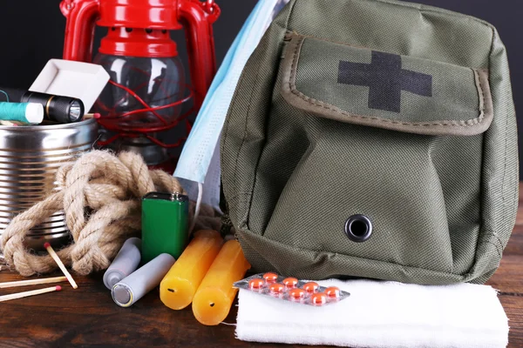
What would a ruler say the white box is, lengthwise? The actual length of the white box is close to 5.3 centimeters.
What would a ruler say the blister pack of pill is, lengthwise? The actual length of the blister pack of pill is close to 6.9 centimeters.
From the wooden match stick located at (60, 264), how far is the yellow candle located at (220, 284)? From the wooden match stick located at (60, 264) to the yellow candle located at (220, 284) it is 11.8 centimeters.
